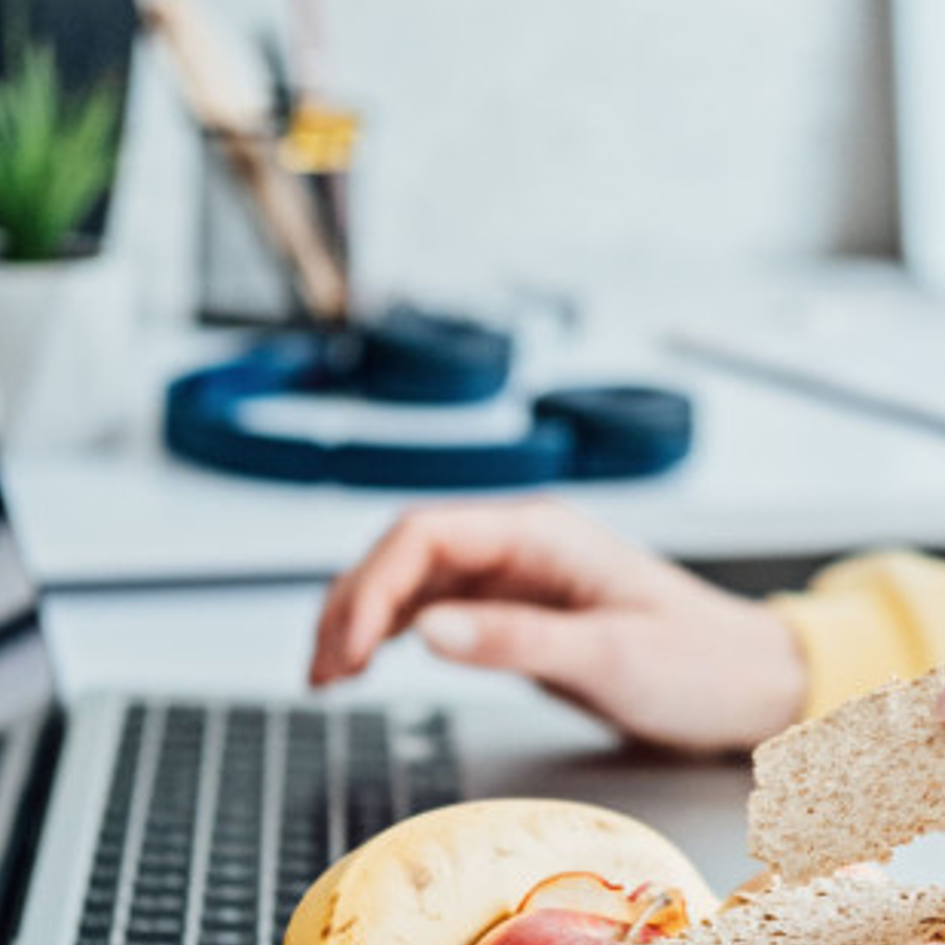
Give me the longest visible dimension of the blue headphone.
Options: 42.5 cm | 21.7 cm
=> 21.7 cm
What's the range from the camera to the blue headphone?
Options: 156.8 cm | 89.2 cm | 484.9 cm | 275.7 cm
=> 156.8 cm
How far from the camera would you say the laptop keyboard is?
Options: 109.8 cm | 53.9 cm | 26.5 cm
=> 109.8 cm
